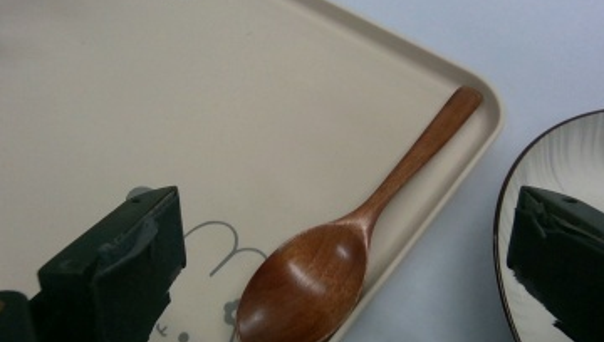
**What depth does the camera see the wooden spoon at pixel 354,248 at? In millimetres, please.**
159

